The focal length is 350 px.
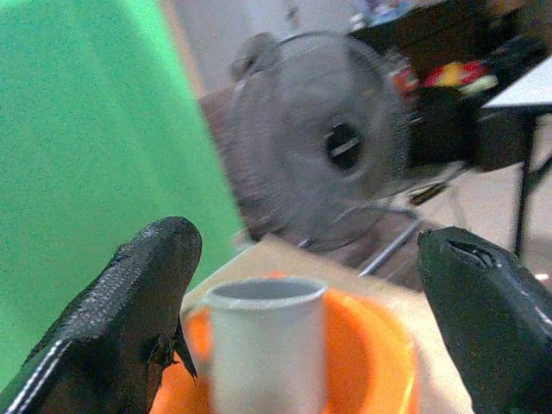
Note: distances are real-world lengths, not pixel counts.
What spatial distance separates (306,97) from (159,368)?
63.3 cm

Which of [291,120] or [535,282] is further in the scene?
[291,120]

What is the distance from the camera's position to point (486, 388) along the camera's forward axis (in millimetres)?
72

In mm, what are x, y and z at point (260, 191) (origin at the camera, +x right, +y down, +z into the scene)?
(-33, -28, 647)

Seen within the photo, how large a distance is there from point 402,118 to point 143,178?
597 mm

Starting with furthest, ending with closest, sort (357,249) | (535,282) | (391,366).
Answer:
(357,249) → (391,366) → (535,282)

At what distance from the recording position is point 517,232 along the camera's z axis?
0.796 meters

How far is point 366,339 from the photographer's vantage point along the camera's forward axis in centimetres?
19.6

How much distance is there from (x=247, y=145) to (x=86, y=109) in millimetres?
305

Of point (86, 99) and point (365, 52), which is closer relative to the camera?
point (86, 99)

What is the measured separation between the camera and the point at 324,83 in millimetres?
668

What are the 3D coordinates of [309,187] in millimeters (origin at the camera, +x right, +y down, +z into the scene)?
(59, -36, 686)

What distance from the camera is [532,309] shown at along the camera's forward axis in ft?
0.203

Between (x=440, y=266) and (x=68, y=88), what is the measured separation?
38.5 centimetres

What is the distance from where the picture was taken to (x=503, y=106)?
688 mm

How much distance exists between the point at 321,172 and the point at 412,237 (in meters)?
0.329

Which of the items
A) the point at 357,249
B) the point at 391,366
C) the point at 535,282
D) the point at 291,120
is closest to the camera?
the point at 535,282

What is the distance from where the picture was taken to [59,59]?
1.113 ft

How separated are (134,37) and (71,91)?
0.089 m

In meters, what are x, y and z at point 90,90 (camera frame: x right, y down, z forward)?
(-0.195, -0.119, 0.360)

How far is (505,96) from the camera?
0.738 m

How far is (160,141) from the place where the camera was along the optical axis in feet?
1.349

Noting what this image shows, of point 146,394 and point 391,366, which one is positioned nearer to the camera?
point 146,394
